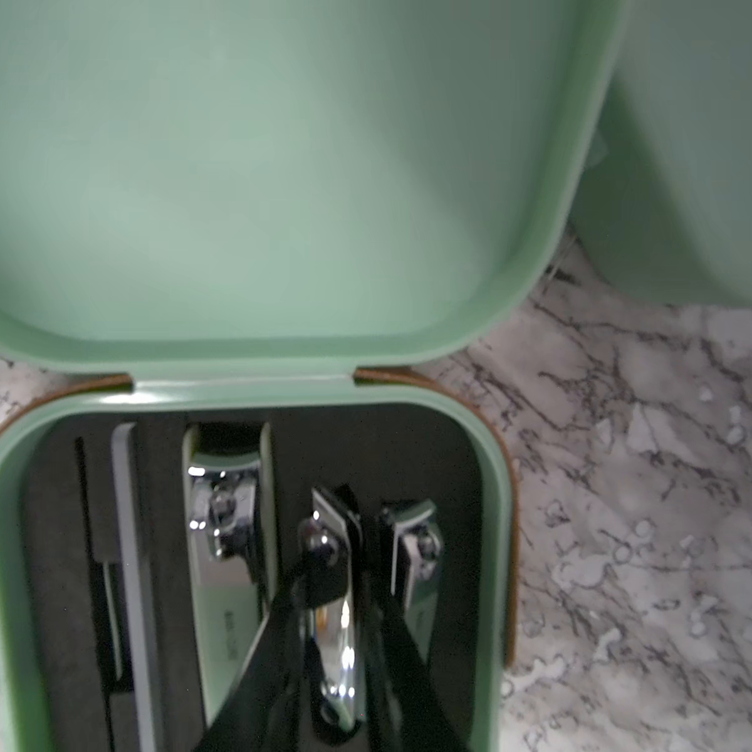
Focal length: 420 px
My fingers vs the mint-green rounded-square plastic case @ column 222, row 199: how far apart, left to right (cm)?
left by 1.7 cm
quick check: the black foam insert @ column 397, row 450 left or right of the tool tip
right
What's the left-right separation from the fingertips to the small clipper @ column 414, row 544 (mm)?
right by 16 mm
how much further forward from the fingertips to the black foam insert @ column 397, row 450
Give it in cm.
1.2 cm
